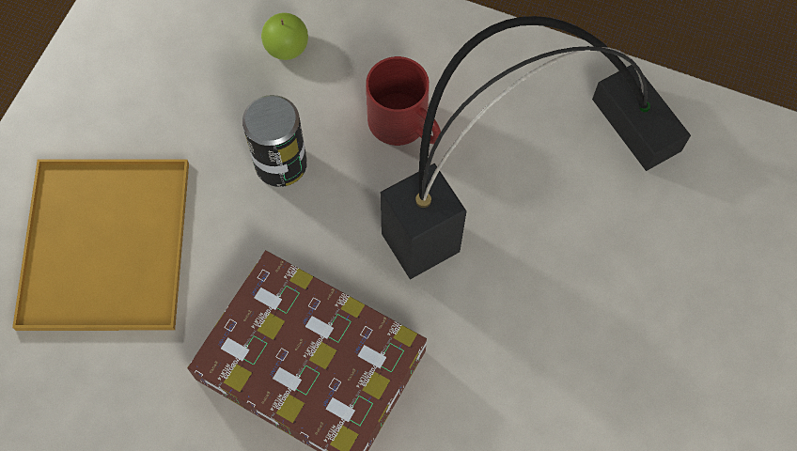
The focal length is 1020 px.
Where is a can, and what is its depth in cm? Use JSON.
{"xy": [275, 140], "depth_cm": 116.4}
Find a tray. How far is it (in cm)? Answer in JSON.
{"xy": [102, 246], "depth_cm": 124.1}
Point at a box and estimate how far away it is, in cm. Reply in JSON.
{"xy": [308, 358], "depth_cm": 113.4}
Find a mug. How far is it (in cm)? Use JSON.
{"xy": [398, 93], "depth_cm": 132.3}
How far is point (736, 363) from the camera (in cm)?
119.2
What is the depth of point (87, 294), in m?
1.217
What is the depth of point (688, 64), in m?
2.208
